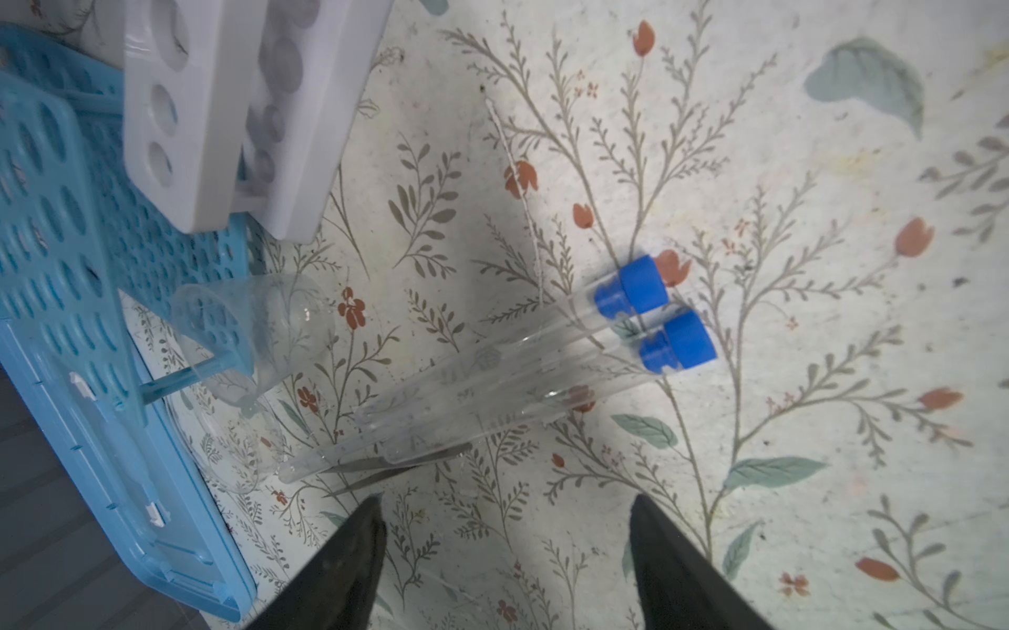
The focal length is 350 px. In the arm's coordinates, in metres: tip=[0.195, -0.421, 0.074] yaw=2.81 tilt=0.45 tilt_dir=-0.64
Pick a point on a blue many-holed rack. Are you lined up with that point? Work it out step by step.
Blue many-holed rack: pixel (89, 241)
Where the gripper would land: (561, 402)
Gap right in the image ~ -0.156 m
Gap up in the image ~ 0.062 m
Image right, in the arm's axes = (cos(yaw), sin(yaw)) = (cos(2.81), sin(2.81)) = (-0.946, 0.326)
Image up, in the arm's axes = (-sin(yaw), cos(yaw)) = (-0.326, -0.946)
Move = gap right * image right + gap up * image up = -0.156 * (-0.946, 0.326) + 0.062 * (-0.326, -0.946) = (0.127, -0.110) m
Target = tip + move = (0.195, -0.421) + (0.127, -0.110) = (0.322, -0.531) m
Length of the move = sqrt(0.127**2 + (-0.110)**2) = 0.168 m
Lined up (within 0.02 m)? 0.168 >= 0.02, so no
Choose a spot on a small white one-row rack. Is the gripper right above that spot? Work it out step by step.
Small white one-row rack: pixel (247, 75)
Where the gripper would land: (561, 402)
Gap right in the image ~ -0.087 m
Gap up in the image ~ 0.108 m
Image right, in the arm's axes = (cos(yaw), sin(yaw)) = (cos(2.81), sin(2.81)) = (-0.946, 0.326)
Image up, in the arm's axes = (-sin(yaw), cos(yaw)) = (-0.326, -0.946)
Move = gap right * image right + gap up * image up = -0.087 * (-0.946, 0.326) + 0.108 * (-0.326, -0.946) = (0.047, -0.131) m
Target = tip + move = (0.195, -0.421) + (0.047, -0.131) = (0.242, -0.552) m
Length of the move = sqrt(0.047**2 + (-0.131)**2) = 0.139 m
Lined up (within 0.02 m)? 0.139 >= 0.02, so no
